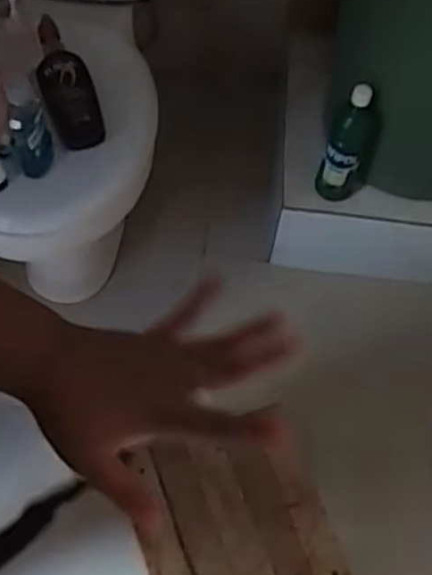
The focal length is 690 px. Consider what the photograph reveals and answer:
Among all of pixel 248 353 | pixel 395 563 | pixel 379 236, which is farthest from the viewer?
pixel 379 236

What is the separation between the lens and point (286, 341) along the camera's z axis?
0.41 meters

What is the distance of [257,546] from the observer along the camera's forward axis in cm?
101.7

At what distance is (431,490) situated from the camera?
3.977ft

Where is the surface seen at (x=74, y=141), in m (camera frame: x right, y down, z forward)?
(-0.215, -0.223, 1.052)

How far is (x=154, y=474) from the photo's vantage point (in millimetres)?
1055

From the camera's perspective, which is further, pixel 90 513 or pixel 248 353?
pixel 90 513

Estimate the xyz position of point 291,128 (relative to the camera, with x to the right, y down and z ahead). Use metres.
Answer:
(0.187, -0.393, 1.692)

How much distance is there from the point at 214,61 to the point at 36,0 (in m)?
0.43

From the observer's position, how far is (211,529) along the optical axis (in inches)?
40.09

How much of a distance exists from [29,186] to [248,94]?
0.77 metres

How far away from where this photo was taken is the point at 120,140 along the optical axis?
1052 mm

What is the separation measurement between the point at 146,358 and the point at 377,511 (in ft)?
3.11

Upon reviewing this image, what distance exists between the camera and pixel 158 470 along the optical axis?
105.7 cm

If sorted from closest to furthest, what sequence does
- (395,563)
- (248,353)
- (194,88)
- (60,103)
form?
(248,353), (60,103), (395,563), (194,88)

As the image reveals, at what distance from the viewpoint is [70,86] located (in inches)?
43.21

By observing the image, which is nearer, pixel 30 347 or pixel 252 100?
pixel 30 347

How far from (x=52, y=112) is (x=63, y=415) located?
2.524 ft

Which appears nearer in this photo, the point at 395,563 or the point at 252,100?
the point at 395,563

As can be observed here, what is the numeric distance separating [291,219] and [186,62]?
47.7 centimetres

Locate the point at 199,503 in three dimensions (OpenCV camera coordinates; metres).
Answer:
(-0.024, 0.325, 1.037)

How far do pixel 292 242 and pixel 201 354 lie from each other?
102.7 centimetres

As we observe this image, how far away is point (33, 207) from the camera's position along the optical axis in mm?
1052
